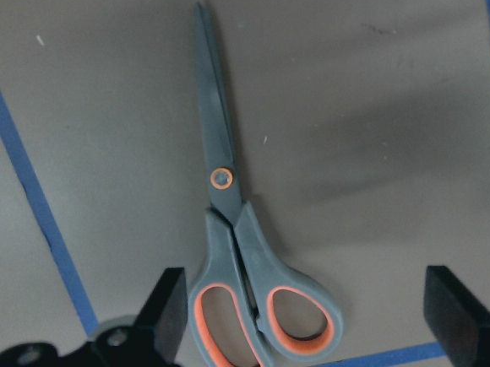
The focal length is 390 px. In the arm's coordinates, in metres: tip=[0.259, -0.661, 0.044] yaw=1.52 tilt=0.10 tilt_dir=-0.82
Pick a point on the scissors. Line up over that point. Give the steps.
Scissors: pixel (239, 249)
Spot straight below the gripper: (302, 256)
Gap right in the image ≈ -0.033 m
Gap up in the image ≈ 0.007 m
Image right, in the arm's axes = (cos(yaw), sin(yaw)) = (cos(1.52), sin(1.52)) = (0.051, 0.999)
Image up, in the arm's axes = (-sin(yaw), cos(yaw)) = (-0.999, 0.051)
Move = gap right · image right + gap up · image up = -0.033 · (0.051, 0.999) + 0.007 · (-0.999, 0.051) = (-0.009, -0.033) m
New position = tip + move = (0.259, -0.661) + (-0.009, -0.033) = (0.250, -0.694) m
Length of the move = √((-0.009)² + (-0.033)²) = 0.034 m
Lined up before moving (within 0.02 m)? 0.034 ≥ 0.02, so no
